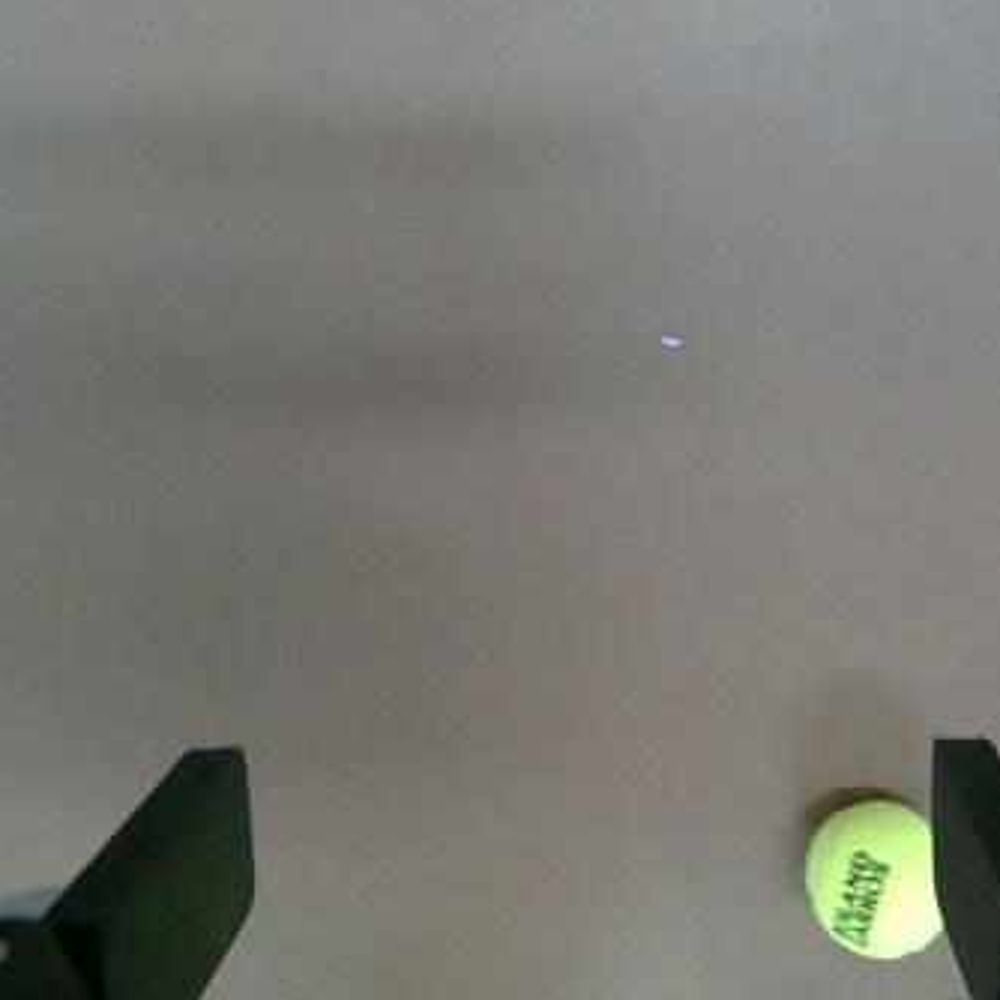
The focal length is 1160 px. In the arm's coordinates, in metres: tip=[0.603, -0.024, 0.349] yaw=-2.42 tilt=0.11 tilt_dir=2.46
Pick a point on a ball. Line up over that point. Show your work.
Ball: at (872, 872)
Where the gripper would land: (620, 290)
Offset right in the image ~ 0.110 m
Offset up in the image ~ -0.262 m
Image right, in the arm's axes = (cos(yaw), sin(yaw)) = (cos(-2.42), sin(-2.42)) = (-0.751, -0.661)
Image up, in the arm's axes = (-sin(yaw), cos(yaw)) = (0.661, -0.751)
Move = offset right * image right + offset up * image up = 0.110 * (-0.751, -0.661) + (-0.262) * (0.661, -0.751) = (-0.256, 0.124) m
Goal = tip + move = (0.603, -0.024) + (-0.256, 0.124) = (0.347, 0.100) m
Distance to move = sqrt((-0.256)**2 + 0.124**2) = 0.284 m
Lined up before the move (within 0.02 m)? 0.284 >= 0.02, so no
